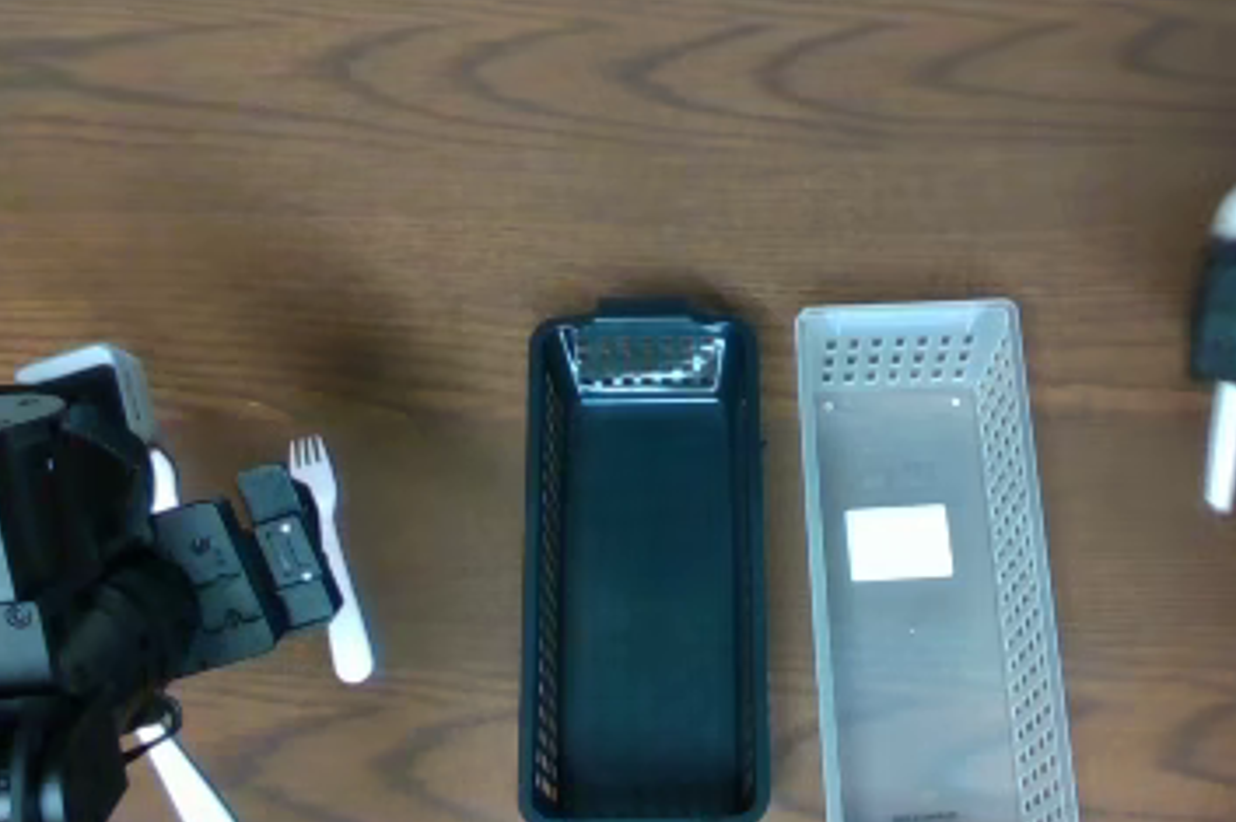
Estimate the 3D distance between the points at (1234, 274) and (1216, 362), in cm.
4.1
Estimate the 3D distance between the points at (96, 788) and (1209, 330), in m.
0.517
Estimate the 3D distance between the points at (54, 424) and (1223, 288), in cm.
50.7
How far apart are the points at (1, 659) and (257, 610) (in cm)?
13.2
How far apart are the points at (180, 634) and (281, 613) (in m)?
0.050
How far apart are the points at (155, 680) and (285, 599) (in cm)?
7.4
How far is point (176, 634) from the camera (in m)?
0.585
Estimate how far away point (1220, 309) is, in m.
0.734
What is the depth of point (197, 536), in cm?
60.2
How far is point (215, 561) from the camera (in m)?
0.604
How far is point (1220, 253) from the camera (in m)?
0.732
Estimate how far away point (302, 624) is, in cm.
63.3
